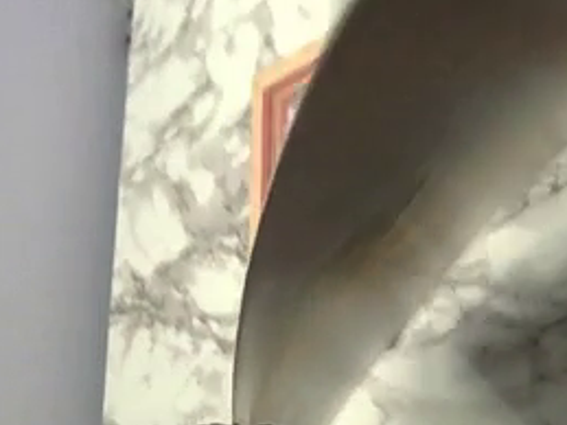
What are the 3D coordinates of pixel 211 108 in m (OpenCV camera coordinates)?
(-0.064, -0.089, 0.775)

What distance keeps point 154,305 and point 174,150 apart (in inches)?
5.76

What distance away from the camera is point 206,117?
0.780 m

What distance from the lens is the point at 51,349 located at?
34.61 inches

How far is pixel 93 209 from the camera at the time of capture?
94.3 centimetres

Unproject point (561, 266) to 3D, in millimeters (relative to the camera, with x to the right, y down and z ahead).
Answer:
(146, 28, 453)

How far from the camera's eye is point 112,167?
38.05 inches

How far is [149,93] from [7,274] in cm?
23.2

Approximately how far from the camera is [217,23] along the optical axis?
2.611ft

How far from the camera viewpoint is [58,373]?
0.878m

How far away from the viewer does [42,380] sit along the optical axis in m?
0.867

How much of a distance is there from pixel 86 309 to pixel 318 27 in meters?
0.416

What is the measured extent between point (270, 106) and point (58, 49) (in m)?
0.371

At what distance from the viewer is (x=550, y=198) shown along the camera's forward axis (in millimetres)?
467

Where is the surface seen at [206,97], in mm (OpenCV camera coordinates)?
(-68, -100, 786)

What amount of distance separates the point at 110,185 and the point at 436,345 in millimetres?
542

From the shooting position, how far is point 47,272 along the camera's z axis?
2.938 feet
